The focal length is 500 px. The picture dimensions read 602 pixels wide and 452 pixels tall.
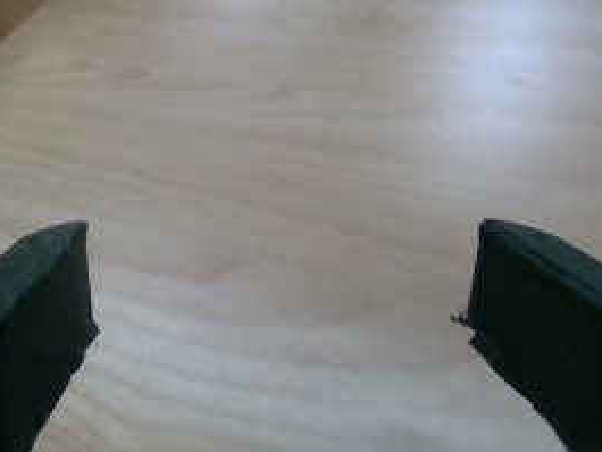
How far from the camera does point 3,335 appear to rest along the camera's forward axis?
6.1 cm

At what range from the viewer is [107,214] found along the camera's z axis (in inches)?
7.92

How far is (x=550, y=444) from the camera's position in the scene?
0.469 feet

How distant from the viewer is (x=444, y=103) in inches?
8.89

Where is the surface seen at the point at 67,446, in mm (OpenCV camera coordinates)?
(-73, 69, 147)

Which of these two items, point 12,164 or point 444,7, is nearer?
point 12,164

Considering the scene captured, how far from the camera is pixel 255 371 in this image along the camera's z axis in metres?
0.158

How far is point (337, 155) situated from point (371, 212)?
1.30 inches

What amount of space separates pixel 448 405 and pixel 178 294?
0.095 metres

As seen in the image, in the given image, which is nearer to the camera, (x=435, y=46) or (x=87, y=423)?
(x=87, y=423)

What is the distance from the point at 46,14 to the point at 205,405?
28.5 cm

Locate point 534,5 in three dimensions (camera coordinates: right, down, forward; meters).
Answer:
(0.117, -0.112, 0.263)

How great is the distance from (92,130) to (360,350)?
166mm

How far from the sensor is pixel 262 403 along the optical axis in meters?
0.152

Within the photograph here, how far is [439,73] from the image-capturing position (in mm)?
238

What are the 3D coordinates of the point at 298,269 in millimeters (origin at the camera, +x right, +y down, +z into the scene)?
(-1, 16, 180)

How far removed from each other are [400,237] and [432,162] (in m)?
0.039

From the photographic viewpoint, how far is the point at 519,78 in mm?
232

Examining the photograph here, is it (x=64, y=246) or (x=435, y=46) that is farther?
(x=435, y=46)

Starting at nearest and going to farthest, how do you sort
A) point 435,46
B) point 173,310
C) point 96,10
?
point 173,310 → point 435,46 → point 96,10

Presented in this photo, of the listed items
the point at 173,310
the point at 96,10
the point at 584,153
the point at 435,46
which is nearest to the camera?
the point at 173,310

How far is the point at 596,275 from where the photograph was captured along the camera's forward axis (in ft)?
0.253

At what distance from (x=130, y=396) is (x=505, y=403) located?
11.3cm
